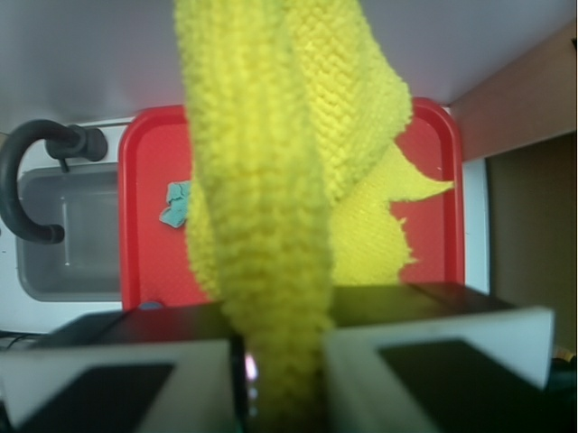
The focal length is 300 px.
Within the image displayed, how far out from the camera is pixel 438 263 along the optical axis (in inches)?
14.44

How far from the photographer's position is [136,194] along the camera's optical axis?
1.214ft

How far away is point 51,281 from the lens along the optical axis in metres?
0.389

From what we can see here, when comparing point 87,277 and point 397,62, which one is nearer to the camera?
point 397,62

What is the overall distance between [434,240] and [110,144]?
0.445 metres

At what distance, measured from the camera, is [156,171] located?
37.2cm

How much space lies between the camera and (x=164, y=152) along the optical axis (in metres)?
0.373

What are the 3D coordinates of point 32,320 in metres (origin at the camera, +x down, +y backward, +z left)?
(0.145, -0.403, 0.351)

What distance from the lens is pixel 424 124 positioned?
14.45 inches

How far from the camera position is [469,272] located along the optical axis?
1.284 ft

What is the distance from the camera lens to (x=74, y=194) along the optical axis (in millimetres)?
392

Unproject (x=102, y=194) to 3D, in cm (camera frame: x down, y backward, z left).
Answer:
(-3.6, -39.5, 23.2)

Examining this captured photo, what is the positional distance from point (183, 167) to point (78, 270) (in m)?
0.204

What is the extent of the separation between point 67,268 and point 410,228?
0.454 meters

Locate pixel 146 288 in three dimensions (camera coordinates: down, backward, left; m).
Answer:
(0.085, -0.369, 0.160)

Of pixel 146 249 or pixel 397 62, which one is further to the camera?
pixel 146 249

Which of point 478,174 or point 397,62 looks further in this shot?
point 478,174

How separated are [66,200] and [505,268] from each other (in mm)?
586

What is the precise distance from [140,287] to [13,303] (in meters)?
0.221

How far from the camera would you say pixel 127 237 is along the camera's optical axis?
1.166 feet

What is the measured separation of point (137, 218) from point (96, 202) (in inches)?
3.03
